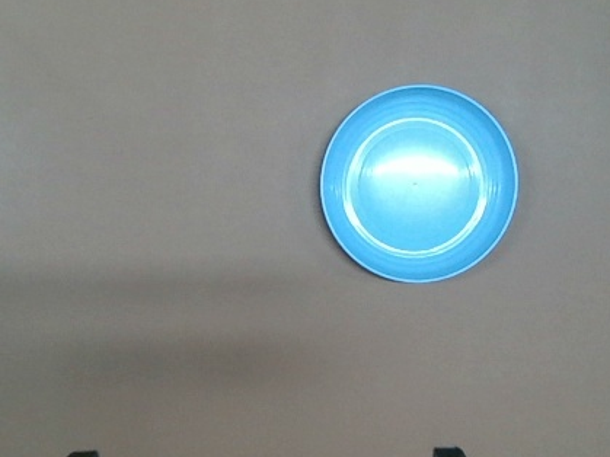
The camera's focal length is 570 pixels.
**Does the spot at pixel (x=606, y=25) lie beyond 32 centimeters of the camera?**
Yep.

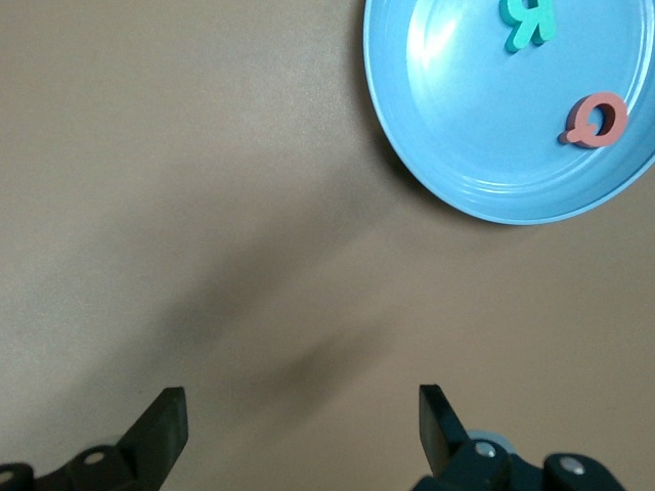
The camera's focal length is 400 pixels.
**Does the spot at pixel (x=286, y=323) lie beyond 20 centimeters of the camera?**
Yep.

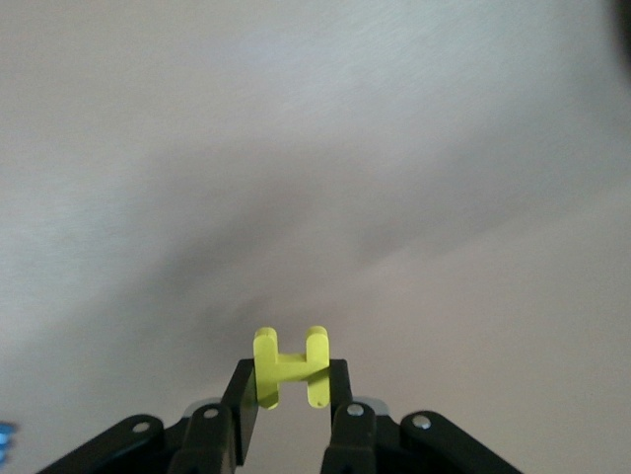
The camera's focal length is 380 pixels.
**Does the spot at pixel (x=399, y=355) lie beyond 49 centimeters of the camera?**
Nope.

